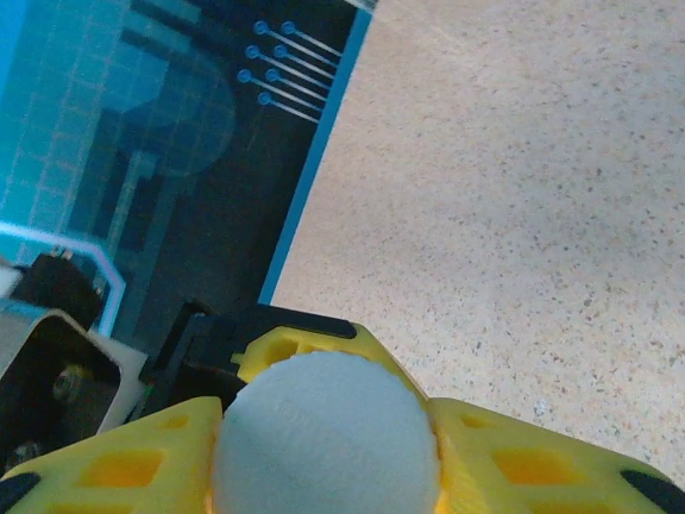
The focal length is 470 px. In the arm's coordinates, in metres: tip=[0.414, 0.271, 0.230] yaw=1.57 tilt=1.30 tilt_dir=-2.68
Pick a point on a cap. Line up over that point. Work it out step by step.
Cap: at (325, 436)
Going straight down, the gripper lands at: (326, 422)
Offset right in the image ≈ 0.009 m
Offset up in the image ≈ -0.005 m
Image right, in the arm's axes = (cos(yaw), sin(yaw)) = (cos(1.57), sin(1.57)) = (0.001, 1.000)
Image up, in the arm's axes = (-sin(yaw), cos(yaw)) = (-1.000, 0.001)
Move = offset right * image right + offset up * image up = 0.009 * (0.001, 1.000) + (-0.005) * (-1.000, 0.001) = (0.005, 0.009) m
Target = tip + move = (0.414, 0.271) + (0.005, 0.009) = (0.419, 0.280) m
Distance to move = sqrt(0.005^2 + 0.009^2) = 0.010 m
Lined up before the move (within 0.02 m)? 0.010 < 0.02, so yes
